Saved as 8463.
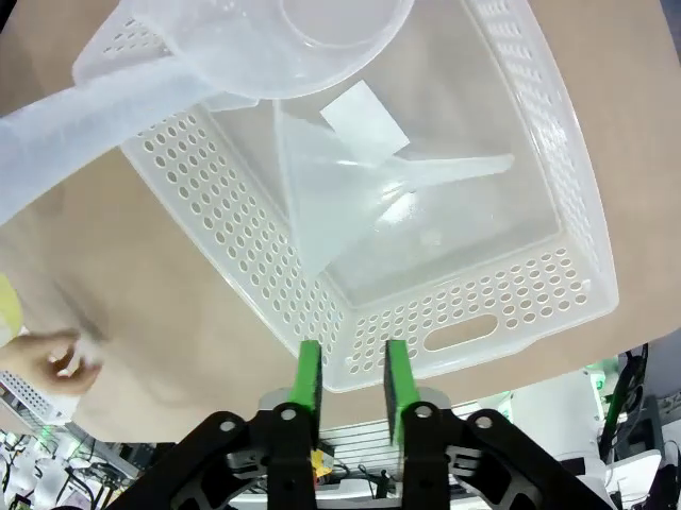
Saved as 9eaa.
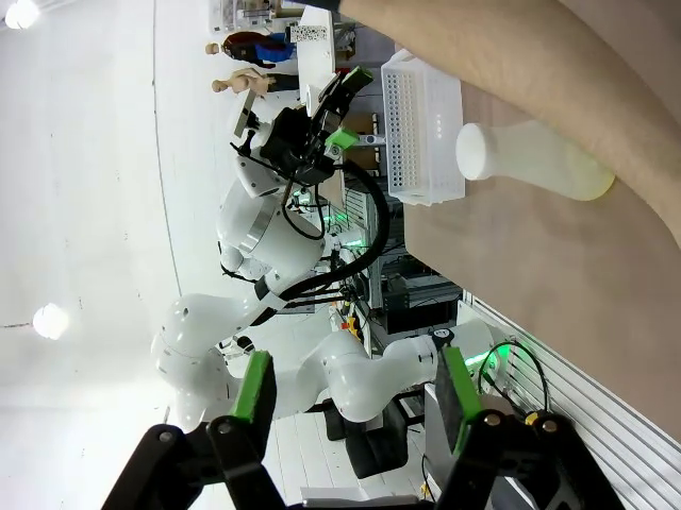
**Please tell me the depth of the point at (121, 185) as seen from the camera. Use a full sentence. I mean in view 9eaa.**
The camera depth at the point at (121, 185) is 155.4 in.

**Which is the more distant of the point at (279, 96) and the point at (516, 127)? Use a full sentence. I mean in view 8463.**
Checking the point at (279, 96) against the point at (516, 127), the farther from the camera turns out to be the point at (516, 127).

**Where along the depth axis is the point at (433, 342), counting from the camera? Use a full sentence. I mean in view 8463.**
By my estimate, the point at (433, 342) is 13.1 in from the camera.

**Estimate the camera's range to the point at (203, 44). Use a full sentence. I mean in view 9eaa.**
By my estimate, the point at (203, 44) is 152.5 in from the camera.

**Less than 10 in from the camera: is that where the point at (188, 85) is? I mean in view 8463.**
yes

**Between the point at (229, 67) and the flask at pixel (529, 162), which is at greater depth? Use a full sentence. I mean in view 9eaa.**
Checking the point at (229, 67) against the flask at pixel (529, 162), the farther from the camera turns out to be the point at (229, 67).

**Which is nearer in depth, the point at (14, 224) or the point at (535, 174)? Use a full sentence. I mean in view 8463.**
In the comparison between the point at (14, 224) and the point at (535, 174), the closer to the camera is the point at (535, 174).

